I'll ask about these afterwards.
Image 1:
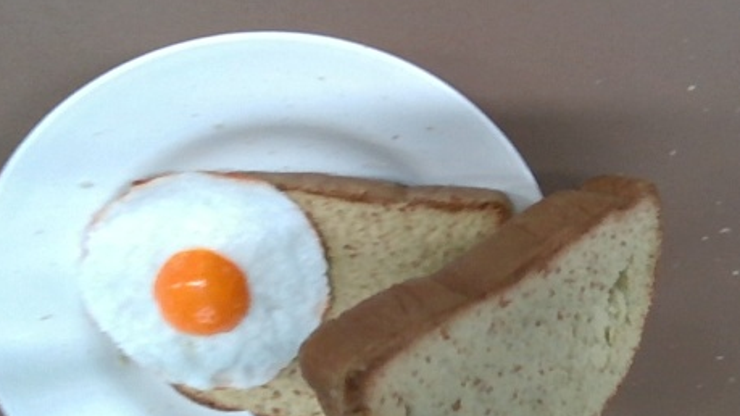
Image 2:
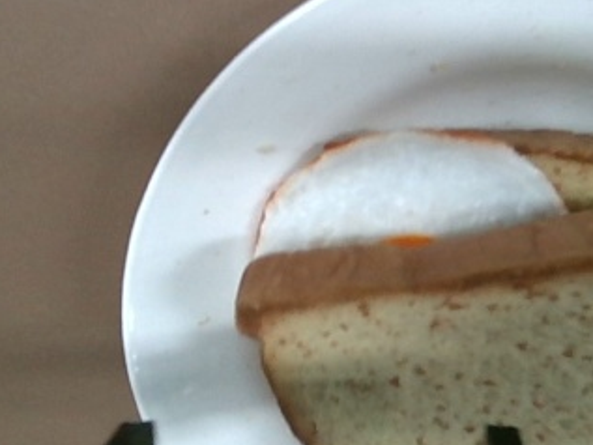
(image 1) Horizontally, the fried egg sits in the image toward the left.
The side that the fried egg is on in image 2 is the right.
